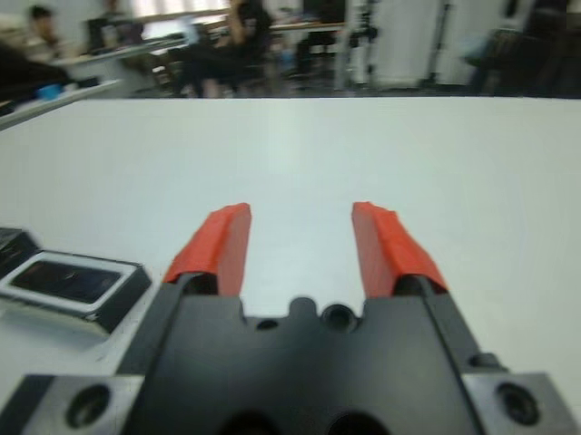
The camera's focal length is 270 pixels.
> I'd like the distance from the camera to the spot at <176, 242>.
It's about 24.2 cm away.
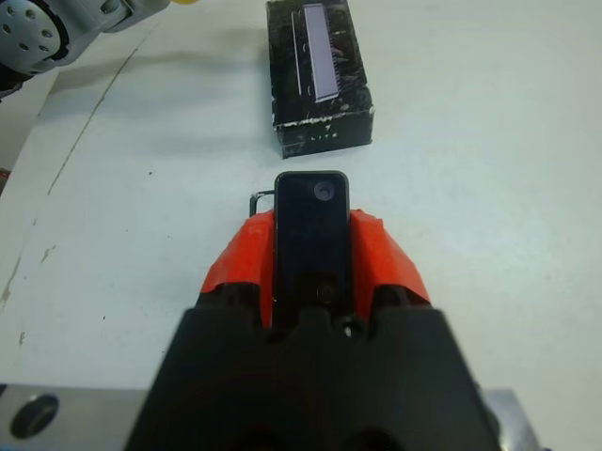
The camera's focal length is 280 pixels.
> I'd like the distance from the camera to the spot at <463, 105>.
It's about 16.6 cm away.
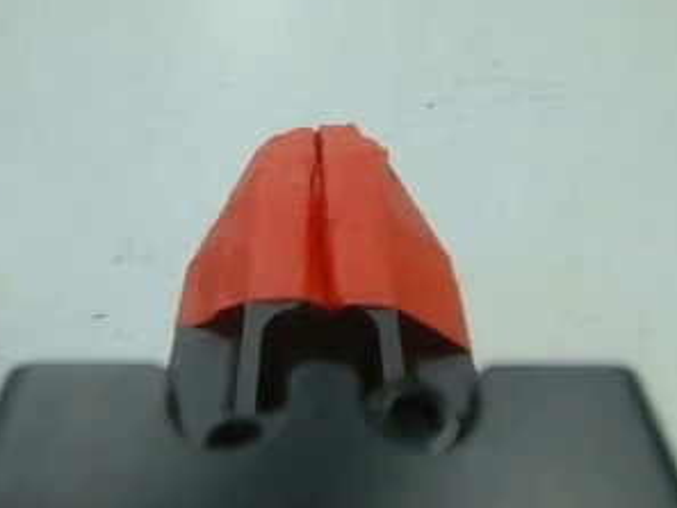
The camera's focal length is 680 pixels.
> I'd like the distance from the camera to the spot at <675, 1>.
It's about 28.5 cm away.
